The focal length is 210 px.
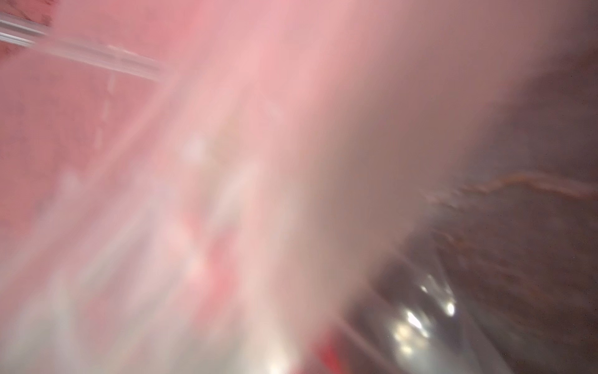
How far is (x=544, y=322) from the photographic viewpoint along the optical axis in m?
0.06

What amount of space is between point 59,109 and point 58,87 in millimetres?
42

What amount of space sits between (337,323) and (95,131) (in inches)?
24.74

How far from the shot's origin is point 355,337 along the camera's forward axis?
78mm

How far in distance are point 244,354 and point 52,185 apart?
62.0 centimetres

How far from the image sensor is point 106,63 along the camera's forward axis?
464 millimetres

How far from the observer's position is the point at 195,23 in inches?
12.85

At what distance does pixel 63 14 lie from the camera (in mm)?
344

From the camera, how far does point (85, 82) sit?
451 mm

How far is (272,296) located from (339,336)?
60 millimetres

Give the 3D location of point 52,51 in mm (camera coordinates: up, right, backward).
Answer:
(247, -483, -415)

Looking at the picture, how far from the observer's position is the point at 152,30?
365 millimetres

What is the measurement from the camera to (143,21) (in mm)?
343

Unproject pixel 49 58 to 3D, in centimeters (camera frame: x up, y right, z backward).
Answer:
(23.4, -49.0, -41.5)

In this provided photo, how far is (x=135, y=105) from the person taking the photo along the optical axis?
20.01 inches

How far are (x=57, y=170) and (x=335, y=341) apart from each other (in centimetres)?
63.6

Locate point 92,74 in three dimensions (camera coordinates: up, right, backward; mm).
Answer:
(224, -445, -456)
